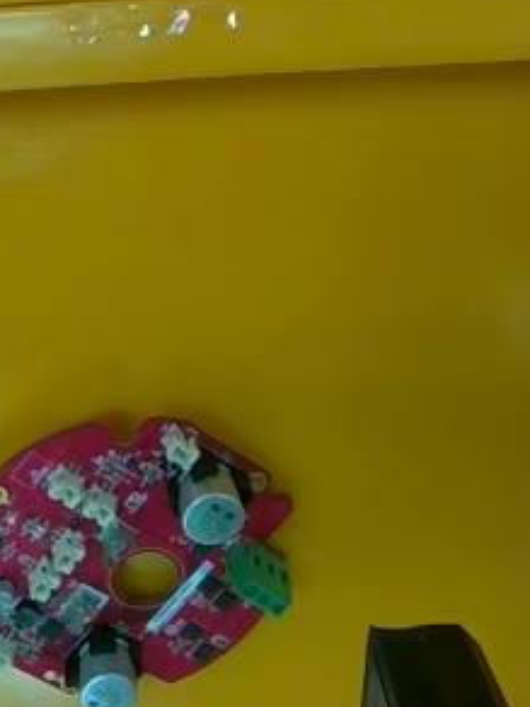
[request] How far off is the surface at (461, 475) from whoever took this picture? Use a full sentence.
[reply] In camera coordinates, the surface at (461, 475) has a depth of 277 millimeters.
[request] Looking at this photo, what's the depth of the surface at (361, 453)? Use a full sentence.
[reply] The scene depth at the surface at (361, 453) is 272 millimeters.
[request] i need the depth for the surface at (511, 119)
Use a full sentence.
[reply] The distance from the camera to the surface at (511, 119) comes out to 238 millimeters.
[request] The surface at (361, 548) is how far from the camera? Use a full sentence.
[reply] From the lens, the surface at (361, 548) is about 283 millimeters away.
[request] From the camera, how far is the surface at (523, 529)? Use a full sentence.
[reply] The distance from the camera to the surface at (523, 529) comes out to 285 millimeters.
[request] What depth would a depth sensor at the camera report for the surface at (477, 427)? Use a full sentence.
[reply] From the lens, the surface at (477, 427) is about 271 millimeters away.
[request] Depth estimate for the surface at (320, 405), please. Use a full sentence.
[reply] In camera coordinates, the surface at (320, 405) has a depth of 265 millimeters.
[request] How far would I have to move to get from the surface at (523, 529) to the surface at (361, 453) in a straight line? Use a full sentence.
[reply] Measured point to point, the surface at (523, 529) and the surface at (361, 453) are 52 millimeters apart.
